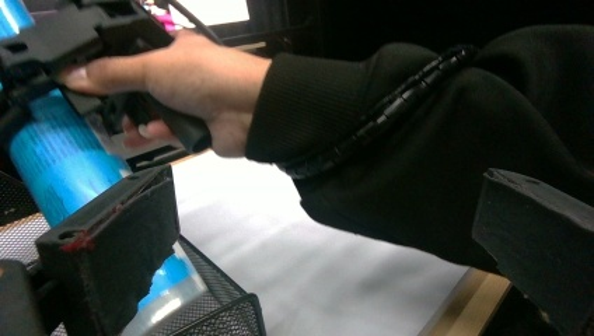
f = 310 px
Tell me how far into the scene the sleeve at x=420, y=140 sits, measured from the camera. Measure in mm. Roughly is fine. Don't guess: give "not visible" if it isn't shown.
Answer: 161 mm
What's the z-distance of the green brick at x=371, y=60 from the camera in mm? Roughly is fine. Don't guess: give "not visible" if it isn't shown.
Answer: not visible
Find a tube. Give the pixel, then the depth in mm. Don't guess: give "not visible" if it isn't shown.
Answer: x=62, y=167, 187 mm
